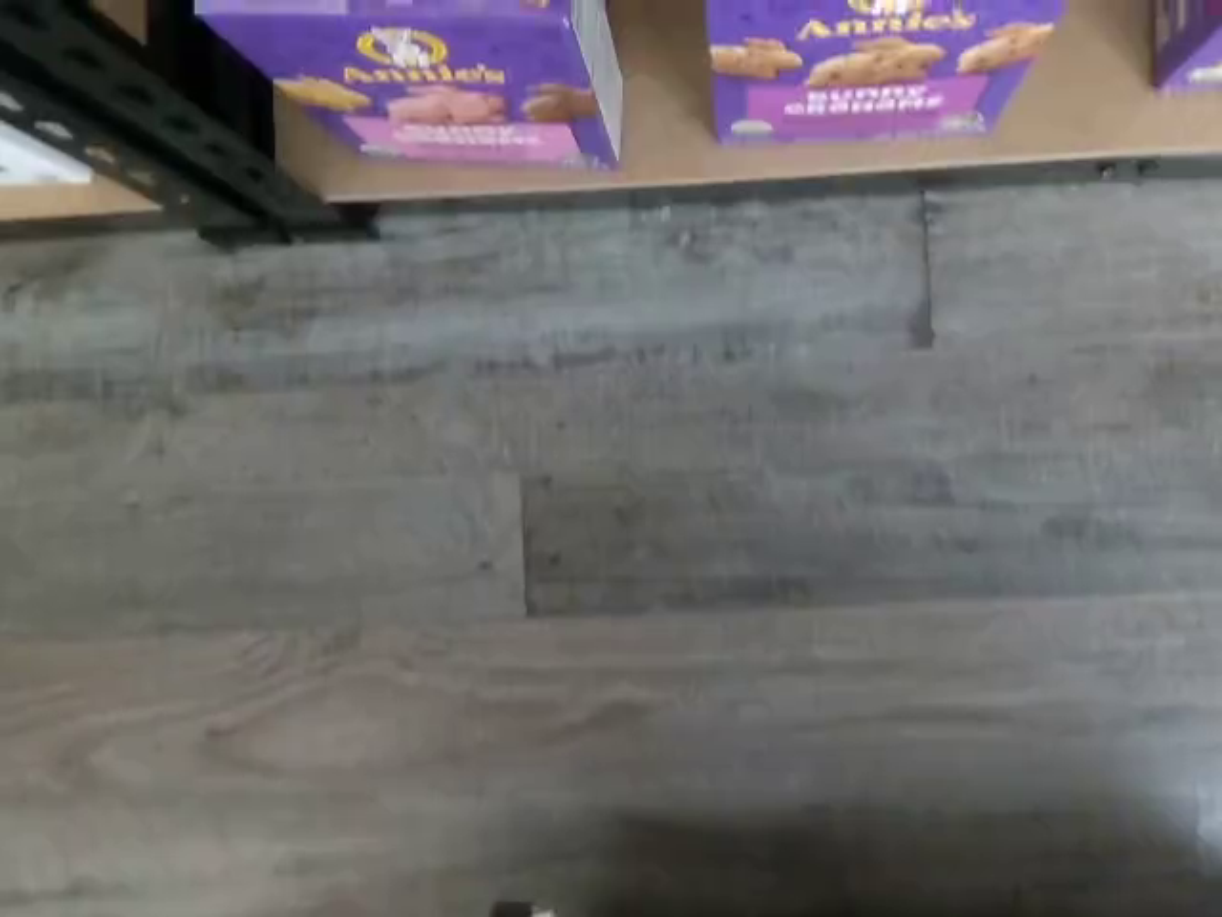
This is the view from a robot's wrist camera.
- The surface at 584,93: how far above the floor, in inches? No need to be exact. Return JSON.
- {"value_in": 8}
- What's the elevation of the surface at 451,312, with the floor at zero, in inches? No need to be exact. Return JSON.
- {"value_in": 0}
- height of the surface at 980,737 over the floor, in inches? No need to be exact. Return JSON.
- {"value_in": 0}
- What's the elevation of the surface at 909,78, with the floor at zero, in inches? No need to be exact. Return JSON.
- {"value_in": 6}
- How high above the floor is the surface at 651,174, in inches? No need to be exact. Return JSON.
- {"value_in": 3}
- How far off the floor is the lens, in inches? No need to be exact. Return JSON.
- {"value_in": 26}
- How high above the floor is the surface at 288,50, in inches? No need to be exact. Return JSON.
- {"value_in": 9}
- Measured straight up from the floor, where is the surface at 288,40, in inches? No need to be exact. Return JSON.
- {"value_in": 10}
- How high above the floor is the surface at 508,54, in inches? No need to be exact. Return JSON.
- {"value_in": 9}
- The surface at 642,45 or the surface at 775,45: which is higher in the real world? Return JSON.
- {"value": "surface at 775,45"}
